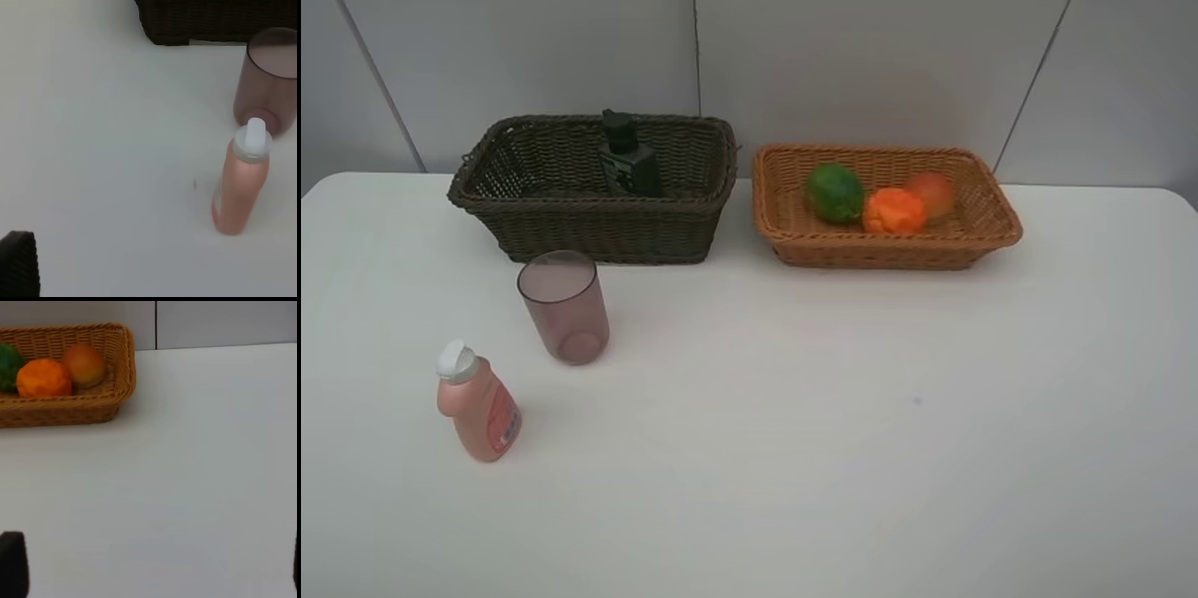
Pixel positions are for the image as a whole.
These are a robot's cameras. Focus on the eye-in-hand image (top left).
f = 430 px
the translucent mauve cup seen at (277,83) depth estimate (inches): 15.1
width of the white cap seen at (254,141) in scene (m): 0.027
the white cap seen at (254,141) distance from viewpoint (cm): 32.0
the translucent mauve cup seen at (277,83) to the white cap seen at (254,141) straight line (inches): 3.5
